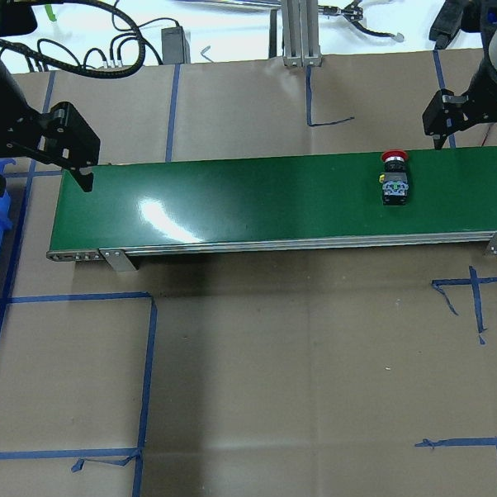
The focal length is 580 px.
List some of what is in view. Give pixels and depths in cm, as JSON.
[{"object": "black power adapter", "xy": [176, 47], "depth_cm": 121.0}, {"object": "aluminium frame post", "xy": [300, 30], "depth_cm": 99.5}]
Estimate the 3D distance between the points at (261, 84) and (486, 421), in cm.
70.3
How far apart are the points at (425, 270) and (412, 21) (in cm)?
63.1
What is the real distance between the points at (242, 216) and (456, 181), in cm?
32.8
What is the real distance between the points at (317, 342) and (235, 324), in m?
0.127
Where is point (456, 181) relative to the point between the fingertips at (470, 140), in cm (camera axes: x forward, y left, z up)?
10.1, -0.9, -3.4
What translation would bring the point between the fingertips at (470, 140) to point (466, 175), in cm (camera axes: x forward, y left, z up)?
10.2, -2.4, -2.5
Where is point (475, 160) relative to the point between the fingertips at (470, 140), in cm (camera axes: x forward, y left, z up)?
11.1, -4.0, 0.0
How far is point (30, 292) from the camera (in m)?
0.907
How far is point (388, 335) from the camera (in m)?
0.844
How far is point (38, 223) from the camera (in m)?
0.958
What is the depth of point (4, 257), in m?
0.936
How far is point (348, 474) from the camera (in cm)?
76.8
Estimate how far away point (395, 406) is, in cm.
80.4
